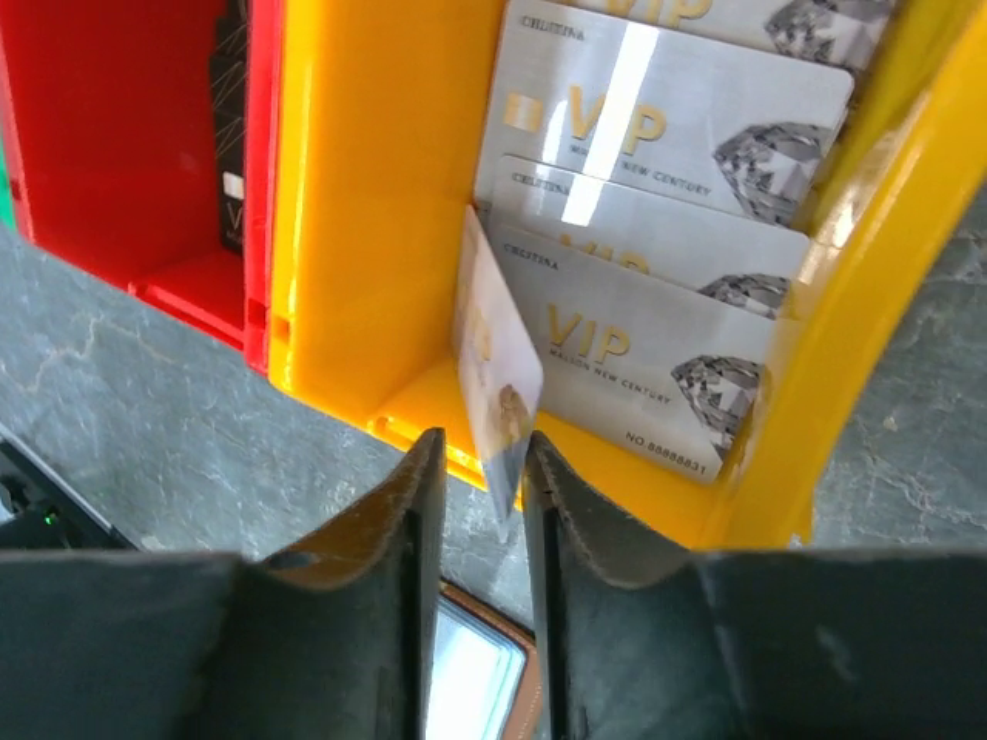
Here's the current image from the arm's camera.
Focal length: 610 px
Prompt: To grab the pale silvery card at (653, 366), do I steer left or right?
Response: Right!

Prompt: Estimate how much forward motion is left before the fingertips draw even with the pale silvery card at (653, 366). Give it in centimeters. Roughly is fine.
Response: 3 cm.

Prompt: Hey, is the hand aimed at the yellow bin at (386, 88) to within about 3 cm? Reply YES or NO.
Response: NO

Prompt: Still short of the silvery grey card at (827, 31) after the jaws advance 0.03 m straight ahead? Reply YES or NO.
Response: YES

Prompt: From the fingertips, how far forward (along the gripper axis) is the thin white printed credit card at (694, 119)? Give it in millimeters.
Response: 56 mm.

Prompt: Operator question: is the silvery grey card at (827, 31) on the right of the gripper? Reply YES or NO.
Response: YES

